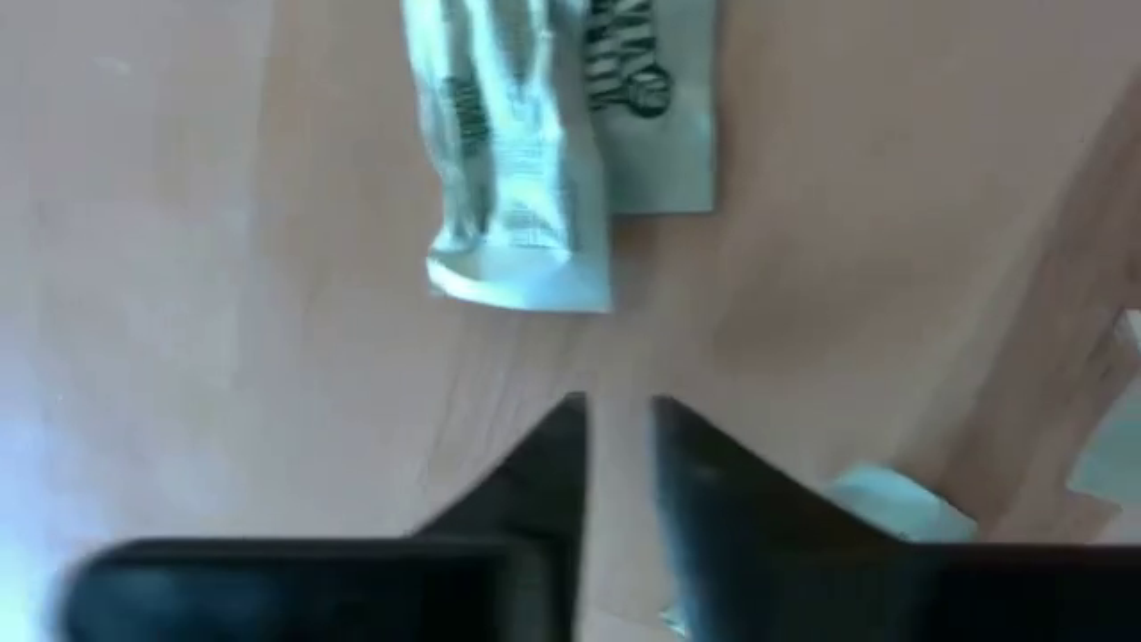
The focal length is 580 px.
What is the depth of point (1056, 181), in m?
0.09
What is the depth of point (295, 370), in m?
0.12
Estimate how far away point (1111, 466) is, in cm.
10.4
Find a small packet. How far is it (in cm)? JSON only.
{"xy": [521, 246], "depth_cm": 10.3}
